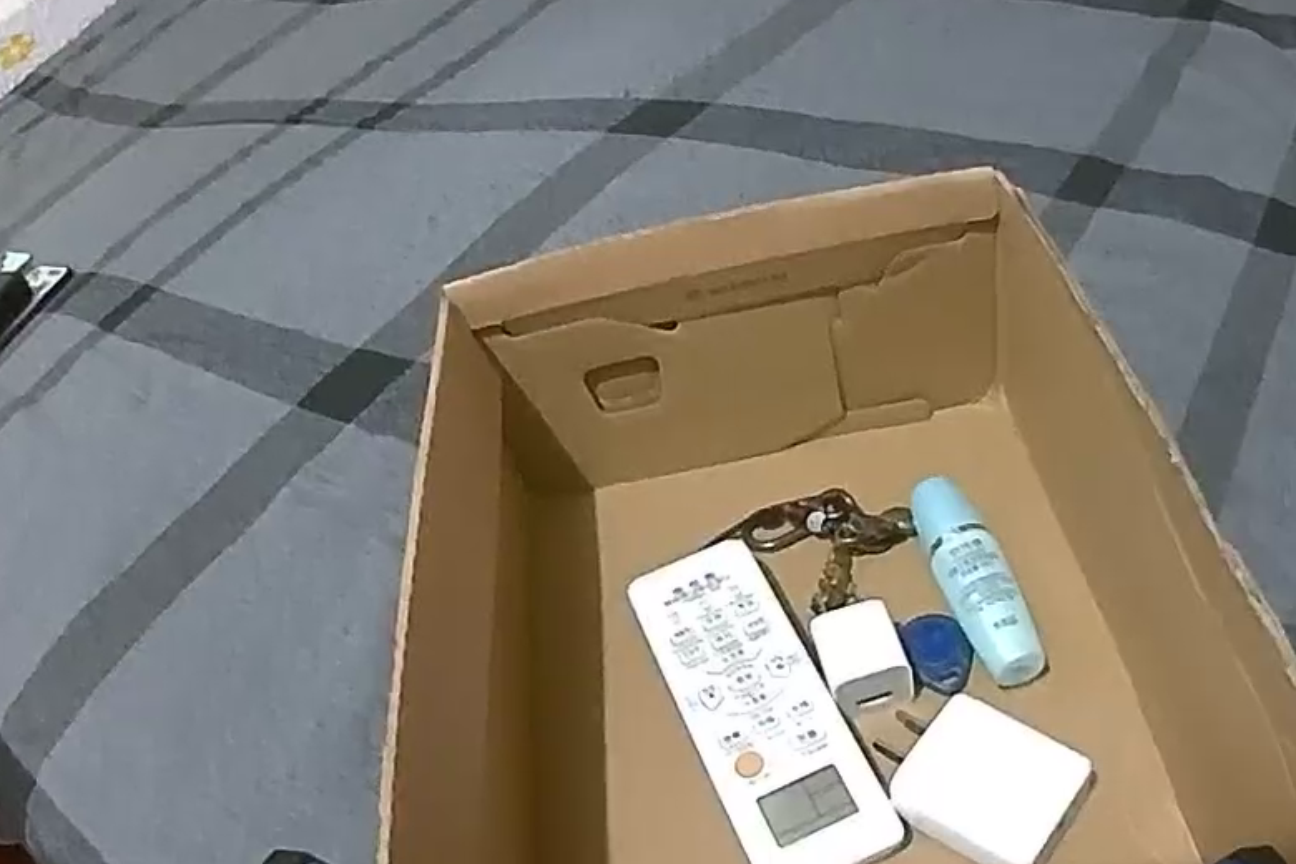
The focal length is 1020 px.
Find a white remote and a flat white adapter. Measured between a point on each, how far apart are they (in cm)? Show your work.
White remote: at (758, 723), depth ≈ 33.4 cm
Flat white adapter: at (994, 790), depth ≈ 29.7 cm
Difference in the image plane ≈ 7.3 cm
Depth difference = 33.4 − 29.7 = 3.7 cm
Straight-line distance = √(difference in the image plane² + depth difference²) = √(7.3² + 3.7²) = 8.2 cm
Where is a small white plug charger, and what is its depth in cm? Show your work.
Position in the image: (866, 668)
Edge pixels: (845, 606), (877, 703)
Apparent size = √((877 − 845)² + (703 − 606)²) = 102 px
Actual size ≈ 3.5 cm
Depth = focal length × actual size ÷ apparent size = 1020 × 3.5 ÷ 102 = 35.0 cm
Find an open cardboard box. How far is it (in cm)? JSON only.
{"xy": [1148, 449], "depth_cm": 27.9}
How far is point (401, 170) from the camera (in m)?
0.713
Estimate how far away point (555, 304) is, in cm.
37.4
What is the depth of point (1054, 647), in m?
0.356
